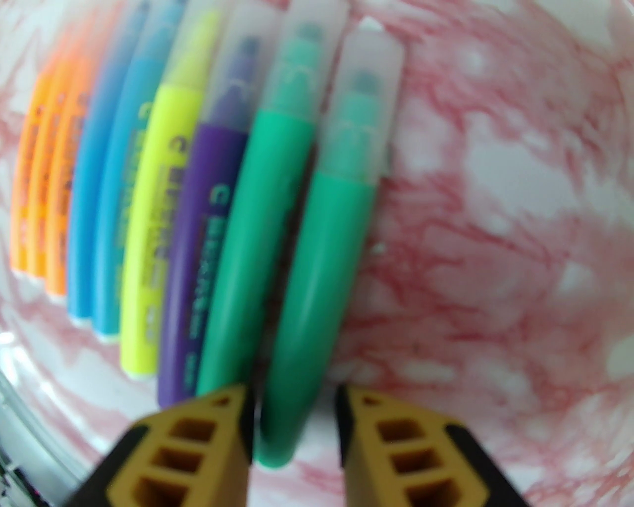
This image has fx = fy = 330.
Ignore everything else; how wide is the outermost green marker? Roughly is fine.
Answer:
It's about 15 millimeters across.
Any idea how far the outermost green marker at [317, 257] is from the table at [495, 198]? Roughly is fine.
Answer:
I get 48 millimeters.
